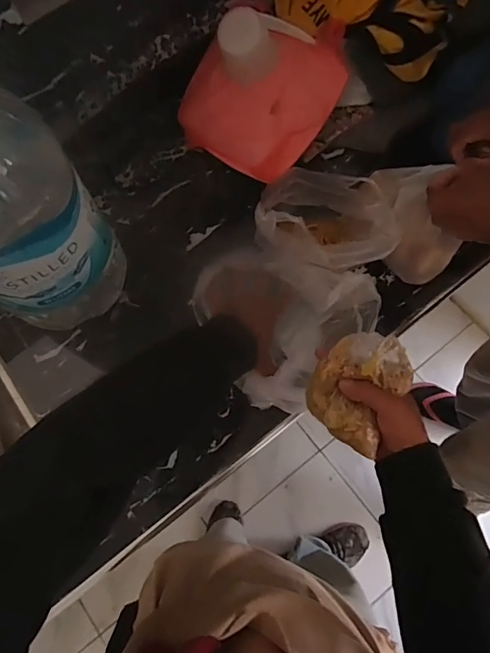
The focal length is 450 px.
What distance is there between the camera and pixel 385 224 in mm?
652

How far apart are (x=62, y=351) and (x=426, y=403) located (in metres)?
1.11

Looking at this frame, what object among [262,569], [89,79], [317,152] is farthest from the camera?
[317,152]

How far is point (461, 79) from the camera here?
0.76 meters

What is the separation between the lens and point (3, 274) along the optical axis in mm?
511

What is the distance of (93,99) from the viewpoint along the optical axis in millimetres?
749

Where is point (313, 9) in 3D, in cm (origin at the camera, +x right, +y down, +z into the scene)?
(11.4, -52.6, 75.0)

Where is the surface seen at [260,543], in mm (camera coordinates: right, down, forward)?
(45, 649, 1350)

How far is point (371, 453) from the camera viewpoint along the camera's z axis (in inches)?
18.30

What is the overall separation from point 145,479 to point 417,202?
0.55 meters

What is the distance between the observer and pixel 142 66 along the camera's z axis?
0.77m

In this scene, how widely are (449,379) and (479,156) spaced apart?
1.01 metres

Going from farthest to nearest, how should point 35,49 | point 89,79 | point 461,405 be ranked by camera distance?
1. point 461,405
2. point 89,79
3. point 35,49

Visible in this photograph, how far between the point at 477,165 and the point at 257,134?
0.38m

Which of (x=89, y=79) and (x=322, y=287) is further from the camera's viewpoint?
(x=89, y=79)

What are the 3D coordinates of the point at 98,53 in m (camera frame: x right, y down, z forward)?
(-0.227, -0.421, 0.697)

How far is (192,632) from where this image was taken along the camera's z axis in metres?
0.36

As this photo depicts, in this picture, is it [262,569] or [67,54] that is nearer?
[262,569]

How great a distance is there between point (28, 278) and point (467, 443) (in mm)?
785

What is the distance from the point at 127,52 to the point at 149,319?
1.425 ft

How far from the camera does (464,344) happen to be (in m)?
1.46

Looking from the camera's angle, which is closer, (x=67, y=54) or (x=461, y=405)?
(x=67, y=54)

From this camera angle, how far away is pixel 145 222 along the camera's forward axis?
788mm
